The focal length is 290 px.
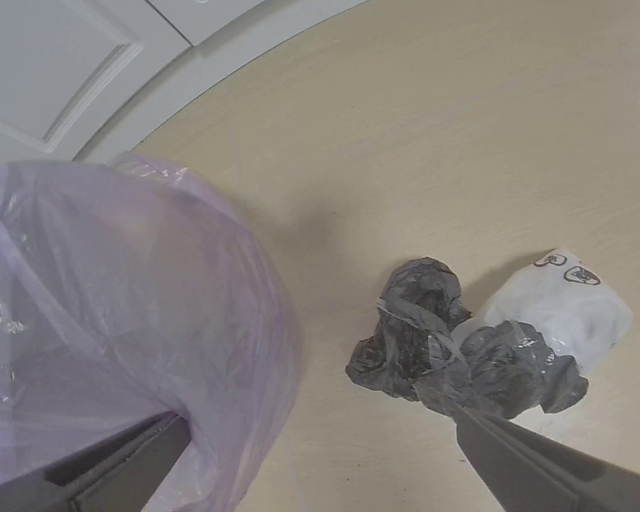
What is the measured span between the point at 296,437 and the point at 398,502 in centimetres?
11.3

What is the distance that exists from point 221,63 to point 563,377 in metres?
0.56

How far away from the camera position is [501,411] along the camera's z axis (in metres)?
0.13

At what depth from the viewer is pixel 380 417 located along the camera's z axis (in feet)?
0.74

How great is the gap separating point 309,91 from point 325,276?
9.73 inches

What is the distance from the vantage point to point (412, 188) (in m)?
0.27

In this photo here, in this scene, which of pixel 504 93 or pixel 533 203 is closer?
pixel 533 203

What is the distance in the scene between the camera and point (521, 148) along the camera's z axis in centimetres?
23.2

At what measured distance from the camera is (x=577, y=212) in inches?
7.87

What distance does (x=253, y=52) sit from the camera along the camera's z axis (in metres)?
0.41

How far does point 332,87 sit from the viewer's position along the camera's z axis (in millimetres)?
339

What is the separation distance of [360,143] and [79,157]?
0.57 m

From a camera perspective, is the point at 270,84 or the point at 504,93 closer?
the point at 504,93

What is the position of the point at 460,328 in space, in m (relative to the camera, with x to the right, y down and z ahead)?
(0.096, 0.049, 0.182)

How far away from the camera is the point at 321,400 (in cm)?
25.1

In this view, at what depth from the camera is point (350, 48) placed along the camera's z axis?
34.6cm

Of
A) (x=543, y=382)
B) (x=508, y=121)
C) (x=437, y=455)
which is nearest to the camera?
(x=543, y=382)

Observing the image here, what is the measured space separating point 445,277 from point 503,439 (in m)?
0.15

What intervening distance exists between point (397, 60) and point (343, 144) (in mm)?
136

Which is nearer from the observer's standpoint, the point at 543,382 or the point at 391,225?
the point at 543,382

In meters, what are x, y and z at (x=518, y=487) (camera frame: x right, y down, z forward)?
(0.050, 0.056, 0.050)

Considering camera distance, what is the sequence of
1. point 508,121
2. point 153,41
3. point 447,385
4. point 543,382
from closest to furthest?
point 543,382, point 447,385, point 508,121, point 153,41

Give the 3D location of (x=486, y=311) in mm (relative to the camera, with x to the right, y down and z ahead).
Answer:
(109, 35, 171)
